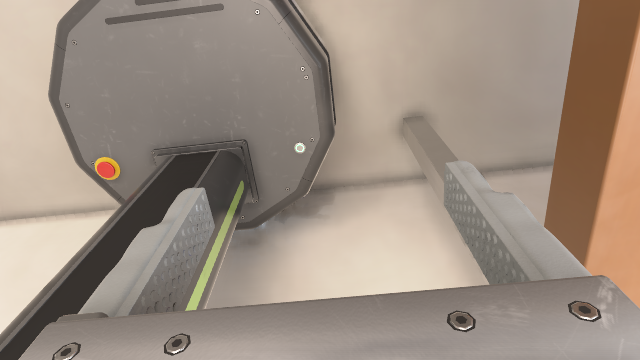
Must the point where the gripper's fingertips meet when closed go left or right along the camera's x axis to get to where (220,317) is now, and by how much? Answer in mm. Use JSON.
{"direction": "left", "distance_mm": 21}

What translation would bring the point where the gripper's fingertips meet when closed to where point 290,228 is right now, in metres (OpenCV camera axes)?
(-0.070, 0.105, 0.731)

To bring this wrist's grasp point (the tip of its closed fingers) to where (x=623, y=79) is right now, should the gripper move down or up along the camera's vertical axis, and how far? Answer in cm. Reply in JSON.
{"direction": "up", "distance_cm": 5.6}

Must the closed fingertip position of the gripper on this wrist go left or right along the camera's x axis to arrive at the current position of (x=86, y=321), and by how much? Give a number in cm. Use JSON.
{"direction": "left", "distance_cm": 4.9}

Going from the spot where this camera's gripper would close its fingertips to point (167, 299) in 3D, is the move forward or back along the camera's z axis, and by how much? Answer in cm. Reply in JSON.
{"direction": "back", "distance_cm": 4.6}

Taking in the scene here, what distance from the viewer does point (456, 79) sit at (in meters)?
0.928

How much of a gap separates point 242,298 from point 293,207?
0.323 m

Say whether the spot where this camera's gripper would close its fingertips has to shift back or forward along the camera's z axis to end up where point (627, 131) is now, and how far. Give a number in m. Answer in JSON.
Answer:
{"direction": "forward", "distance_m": 0.036}

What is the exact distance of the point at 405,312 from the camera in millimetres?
71

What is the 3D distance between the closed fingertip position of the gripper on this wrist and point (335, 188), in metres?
0.887

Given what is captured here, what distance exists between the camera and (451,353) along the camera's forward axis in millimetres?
62

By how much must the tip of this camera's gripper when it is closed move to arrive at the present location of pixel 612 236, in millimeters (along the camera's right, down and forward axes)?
(169, 26, 64)

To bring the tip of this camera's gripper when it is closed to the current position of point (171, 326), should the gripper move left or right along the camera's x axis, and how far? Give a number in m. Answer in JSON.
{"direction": "left", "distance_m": 0.030}

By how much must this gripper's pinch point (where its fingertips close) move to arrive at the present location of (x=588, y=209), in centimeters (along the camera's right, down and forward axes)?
(15.5, 1.1, 6.5)

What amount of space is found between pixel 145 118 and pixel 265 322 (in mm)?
716

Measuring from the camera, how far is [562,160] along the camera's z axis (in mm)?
250

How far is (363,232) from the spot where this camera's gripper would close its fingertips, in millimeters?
697

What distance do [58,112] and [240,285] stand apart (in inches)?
17.96

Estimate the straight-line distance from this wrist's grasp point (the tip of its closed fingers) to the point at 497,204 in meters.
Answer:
0.068

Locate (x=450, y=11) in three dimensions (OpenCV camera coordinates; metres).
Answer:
(0.290, -0.374, 0.863)
